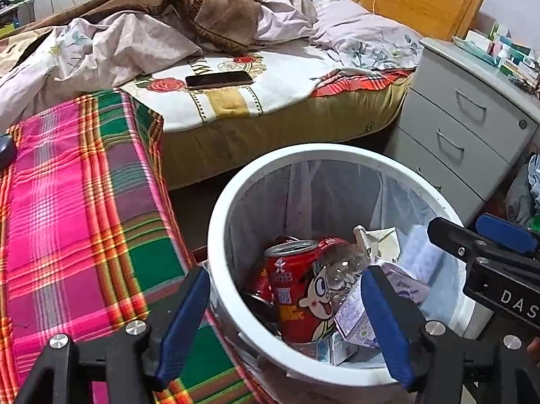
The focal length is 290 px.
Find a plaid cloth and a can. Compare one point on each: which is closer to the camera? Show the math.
Plaid cloth: pixel (70, 242), depth ≈ 18.5 cm
Can: pixel (294, 270), depth ≈ 21.7 cm
Depths: 18.5 < 21.7
Closer: plaid cloth
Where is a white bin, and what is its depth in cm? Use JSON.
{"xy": [307, 190], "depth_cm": 32.3}
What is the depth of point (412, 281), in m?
0.207
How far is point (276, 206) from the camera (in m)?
0.305
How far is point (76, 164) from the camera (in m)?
0.243
